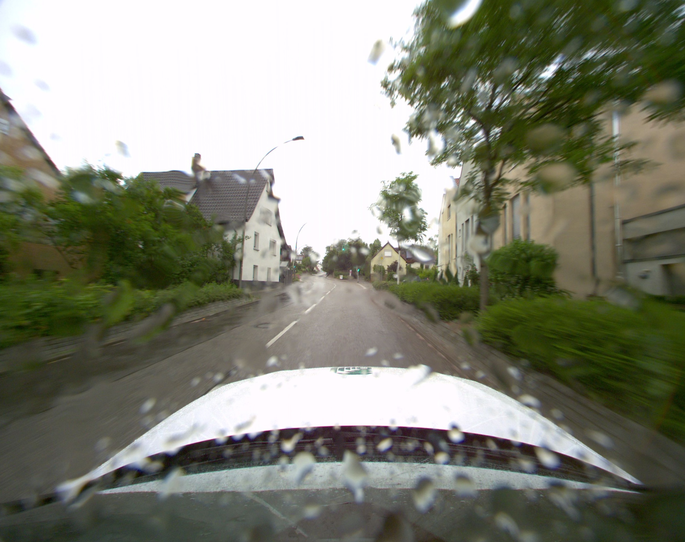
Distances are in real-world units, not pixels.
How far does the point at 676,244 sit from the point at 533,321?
8460mm

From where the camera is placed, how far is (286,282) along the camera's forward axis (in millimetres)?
26656

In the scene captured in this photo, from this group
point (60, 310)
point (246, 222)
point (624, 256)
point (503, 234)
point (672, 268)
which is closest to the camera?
point (60, 310)

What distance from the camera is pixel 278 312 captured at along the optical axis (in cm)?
973

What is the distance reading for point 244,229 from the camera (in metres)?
16.2

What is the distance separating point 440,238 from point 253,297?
22799mm

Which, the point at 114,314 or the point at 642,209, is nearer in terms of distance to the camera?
the point at 114,314

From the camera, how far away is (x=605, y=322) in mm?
2407

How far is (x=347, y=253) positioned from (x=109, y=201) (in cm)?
5756

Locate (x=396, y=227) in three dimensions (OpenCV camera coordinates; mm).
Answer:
(2942, -2450, 15192)

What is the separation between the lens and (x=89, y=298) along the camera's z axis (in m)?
5.65

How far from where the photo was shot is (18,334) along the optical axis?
4.35m

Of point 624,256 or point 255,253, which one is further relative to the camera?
point 255,253

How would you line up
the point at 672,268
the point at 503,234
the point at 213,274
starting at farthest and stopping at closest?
the point at 213,274 → the point at 503,234 → the point at 672,268

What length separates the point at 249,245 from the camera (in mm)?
17257

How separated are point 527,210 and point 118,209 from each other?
16.7 metres

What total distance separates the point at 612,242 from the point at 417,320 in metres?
7.82

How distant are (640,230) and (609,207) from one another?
1.31 meters

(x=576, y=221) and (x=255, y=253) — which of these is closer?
(x=576, y=221)

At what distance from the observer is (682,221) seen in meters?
6.97

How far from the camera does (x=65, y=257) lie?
35.9 feet

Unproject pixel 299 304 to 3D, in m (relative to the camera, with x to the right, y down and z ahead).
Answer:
(-2.30, 1.64, 12.19)

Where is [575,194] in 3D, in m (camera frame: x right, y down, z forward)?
(8.24, -2.65, 9.26)
